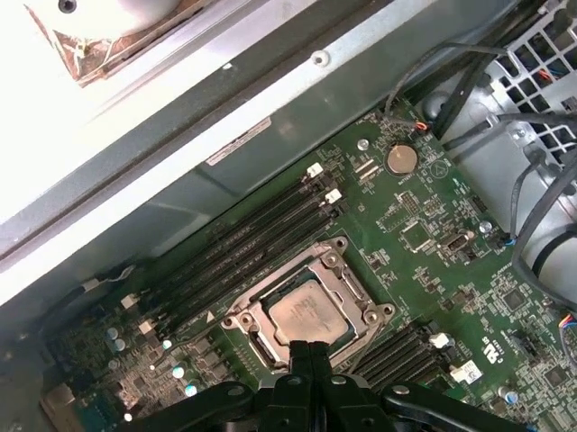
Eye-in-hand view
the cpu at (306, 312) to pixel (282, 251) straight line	4.3 cm.
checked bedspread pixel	Can't see any checked bedspread.
